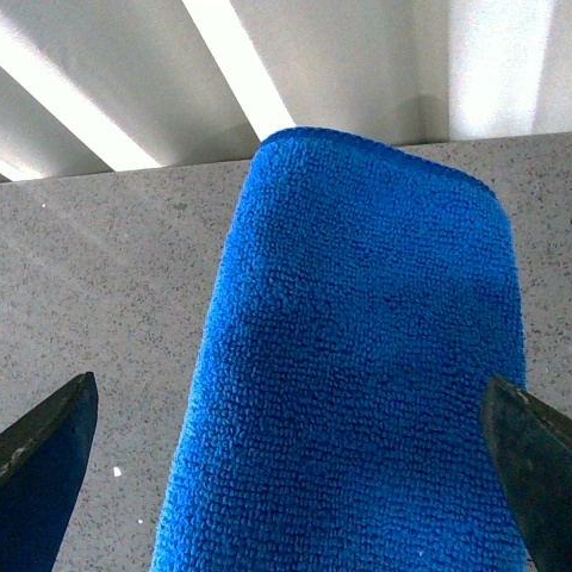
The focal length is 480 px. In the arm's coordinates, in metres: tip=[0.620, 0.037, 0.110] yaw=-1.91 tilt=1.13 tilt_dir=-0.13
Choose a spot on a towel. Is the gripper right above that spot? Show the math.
Towel: pixel (364, 318)
Spot straight below the gripper: (310, 423)
Offset right in the picture ≈ 0.017 m
Offset up in the picture ≈ 0.028 m
Picture right, in the arm's axes = (cos(yaw), sin(yaw)) = (cos(-1.91), sin(-1.91)) = (-0.333, -0.943)
Picture up, in the arm's axes = (-sin(yaw), cos(yaw)) = (0.943, -0.333)
Move = offset right · picture right + offset up · picture up = 0.017 · (-0.333, -0.943) + 0.028 · (0.943, -0.333) = (0.021, -0.025) m
Target = tip + move = (0.620, 0.037) + (0.021, -0.025) = (0.641, 0.012) m
Length of the move = √(0.021² + (-0.025)²) = 0.033 m
Lined up (within 0.02 m)? 0.033 ≥ 0.02, so no
